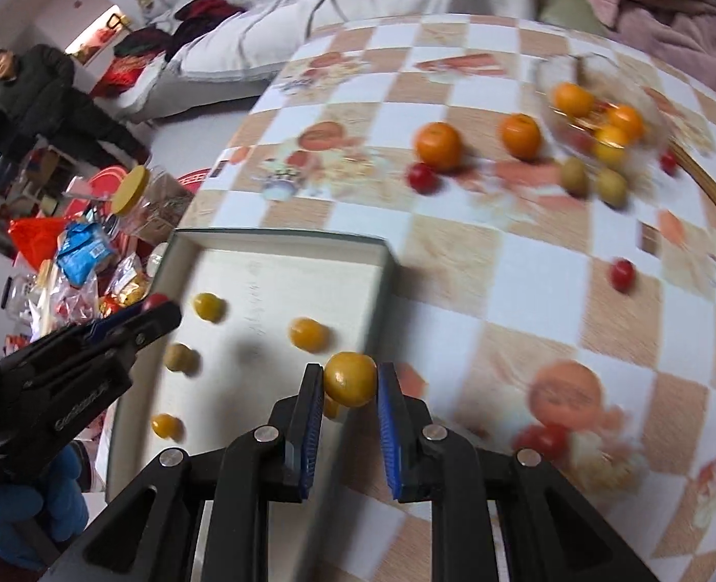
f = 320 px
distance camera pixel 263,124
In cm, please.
I'd estimate 33.0 cm.

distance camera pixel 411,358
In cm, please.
I'd estimate 18.9 cm.

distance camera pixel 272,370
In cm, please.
I'd estimate 21.0 cm.

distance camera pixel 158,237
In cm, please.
I'd estimate 51.9 cm.

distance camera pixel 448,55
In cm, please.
I'd estimate 27.9 cm.

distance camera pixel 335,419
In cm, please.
I'd estimate 17.2 cm.

